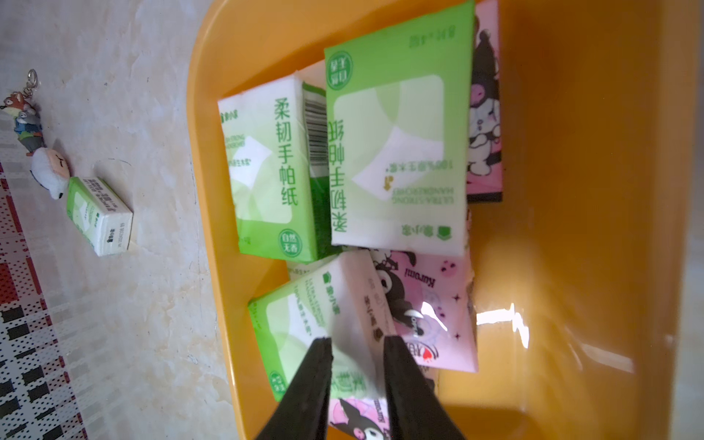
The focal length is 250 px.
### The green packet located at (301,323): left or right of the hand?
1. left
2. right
1

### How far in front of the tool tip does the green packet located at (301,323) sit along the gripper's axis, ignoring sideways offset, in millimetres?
20 mm.

